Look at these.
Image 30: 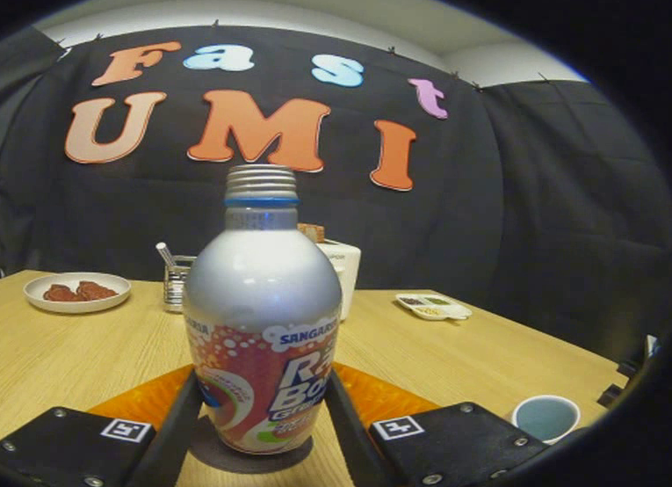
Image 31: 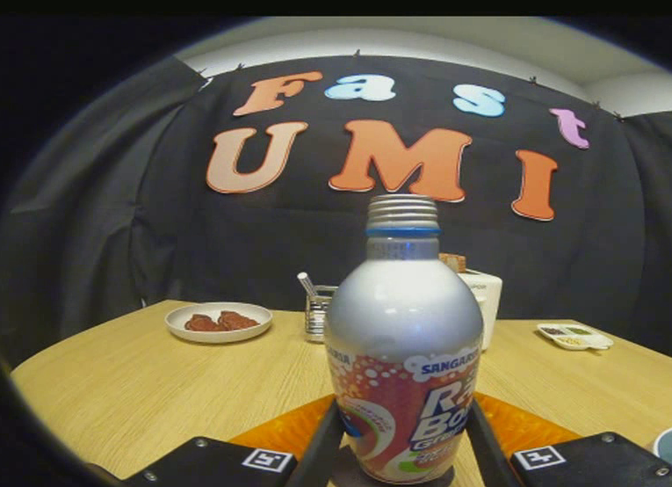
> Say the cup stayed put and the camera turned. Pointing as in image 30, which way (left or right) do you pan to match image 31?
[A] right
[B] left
[B]
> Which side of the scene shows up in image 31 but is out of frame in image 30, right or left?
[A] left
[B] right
[A]
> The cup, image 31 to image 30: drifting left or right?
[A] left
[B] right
[A]
